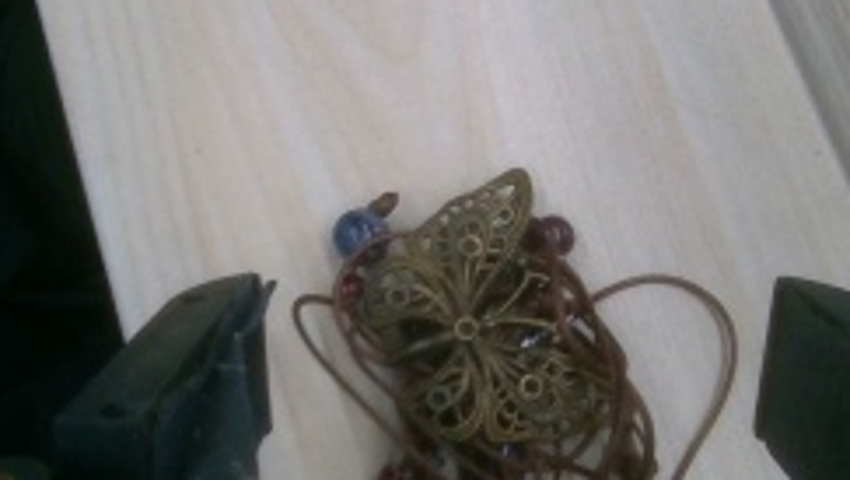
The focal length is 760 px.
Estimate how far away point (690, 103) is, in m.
0.146
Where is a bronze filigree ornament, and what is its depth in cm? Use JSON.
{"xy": [484, 345], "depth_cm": 12.4}
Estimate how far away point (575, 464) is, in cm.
12.3
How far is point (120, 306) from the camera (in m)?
0.133
